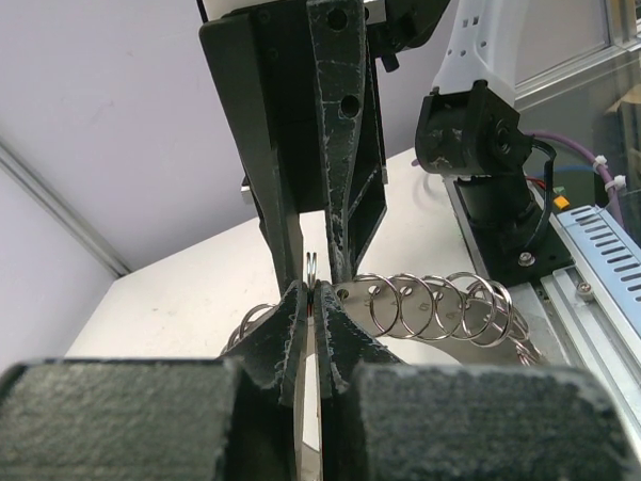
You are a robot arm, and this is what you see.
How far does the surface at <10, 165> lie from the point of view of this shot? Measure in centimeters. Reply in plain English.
Somewhere near 78.1 centimetres.
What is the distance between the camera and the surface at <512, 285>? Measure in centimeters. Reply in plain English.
I'd estimate 38.2 centimetres.
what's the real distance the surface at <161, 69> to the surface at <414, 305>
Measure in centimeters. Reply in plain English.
Approximately 67.5 centimetres.
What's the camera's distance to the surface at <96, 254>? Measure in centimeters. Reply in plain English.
Looks like 90.0 centimetres.
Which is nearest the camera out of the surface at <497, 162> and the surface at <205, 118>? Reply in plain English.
It's the surface at <497, 162>.
